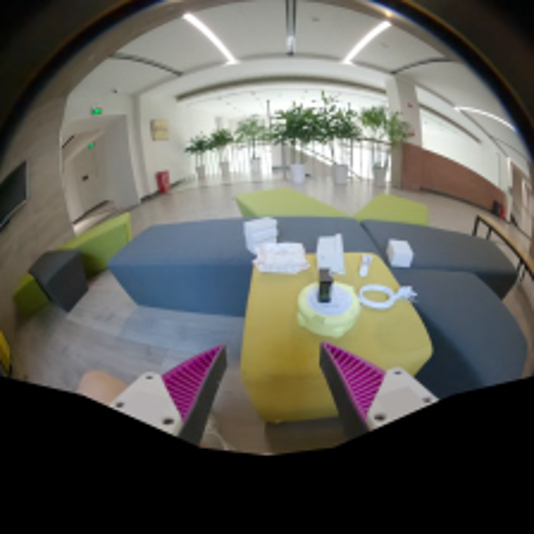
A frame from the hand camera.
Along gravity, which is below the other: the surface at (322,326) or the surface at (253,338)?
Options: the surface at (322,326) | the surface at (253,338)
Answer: the surface at (253,338)
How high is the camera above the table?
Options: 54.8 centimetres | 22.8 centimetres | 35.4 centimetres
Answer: 35.4 centimetres
